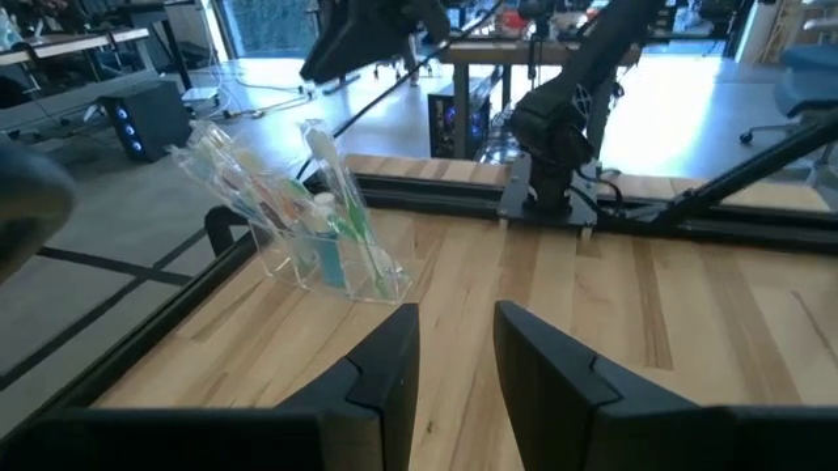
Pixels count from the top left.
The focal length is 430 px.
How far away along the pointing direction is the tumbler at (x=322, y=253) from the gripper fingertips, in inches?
13.3 in
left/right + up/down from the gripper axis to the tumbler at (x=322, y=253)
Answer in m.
0.121 m left, 0.119 m down
